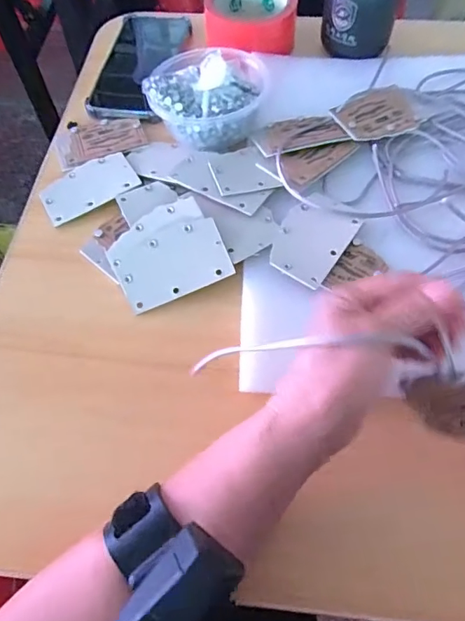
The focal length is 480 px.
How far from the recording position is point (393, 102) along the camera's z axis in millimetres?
448

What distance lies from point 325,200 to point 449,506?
0.244 m

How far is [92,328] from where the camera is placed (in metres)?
0.372

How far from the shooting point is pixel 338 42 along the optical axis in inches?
19.76

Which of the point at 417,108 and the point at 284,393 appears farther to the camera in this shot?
the point at 417,108

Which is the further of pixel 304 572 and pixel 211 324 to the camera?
pixel 211 324

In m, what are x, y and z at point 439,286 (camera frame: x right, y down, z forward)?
(0.119, -0.014, 0.278)

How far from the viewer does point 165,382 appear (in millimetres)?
360

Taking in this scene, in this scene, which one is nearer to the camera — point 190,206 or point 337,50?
point 190,206

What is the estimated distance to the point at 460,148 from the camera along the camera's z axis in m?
0.430

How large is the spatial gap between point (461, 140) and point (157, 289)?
0.987 feet

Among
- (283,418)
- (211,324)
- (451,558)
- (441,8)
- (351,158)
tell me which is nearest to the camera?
(283,418)

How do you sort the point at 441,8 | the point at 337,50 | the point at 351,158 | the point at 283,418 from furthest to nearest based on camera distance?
the point at 441,8 > the point at 337,50 > the point at 351,158 > the point at 283,418

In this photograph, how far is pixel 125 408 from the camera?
356 mm

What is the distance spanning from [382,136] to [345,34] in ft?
0.464

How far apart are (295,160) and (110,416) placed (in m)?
0.262

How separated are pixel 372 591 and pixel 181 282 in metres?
0.243

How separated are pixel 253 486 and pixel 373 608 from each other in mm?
117

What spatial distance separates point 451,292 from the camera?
277 mm

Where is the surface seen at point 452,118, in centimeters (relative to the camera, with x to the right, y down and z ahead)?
(20.2, -17.7, 44.6)

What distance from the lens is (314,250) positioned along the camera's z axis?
0.379 m

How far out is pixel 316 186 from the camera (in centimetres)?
41.1

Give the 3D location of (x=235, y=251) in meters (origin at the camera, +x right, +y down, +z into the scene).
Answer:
(0.003, -0.047, 0.386)
